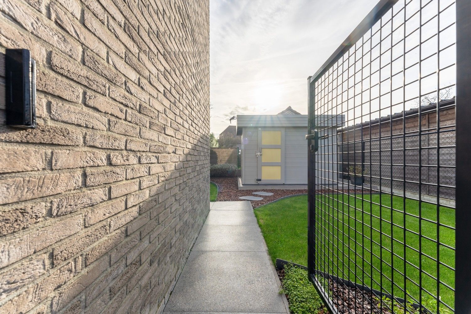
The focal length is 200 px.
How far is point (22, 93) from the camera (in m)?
0.584
